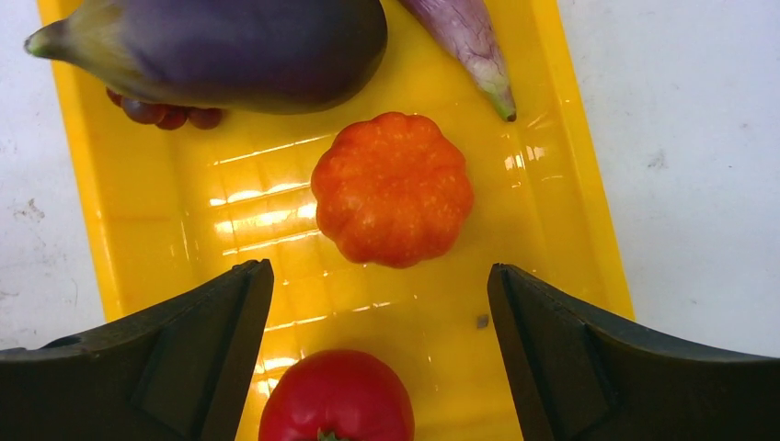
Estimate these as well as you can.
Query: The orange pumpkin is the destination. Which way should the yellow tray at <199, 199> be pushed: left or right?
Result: right
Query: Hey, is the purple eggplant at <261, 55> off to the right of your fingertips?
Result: Nope
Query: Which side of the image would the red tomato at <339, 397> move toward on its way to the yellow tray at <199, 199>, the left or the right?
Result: left
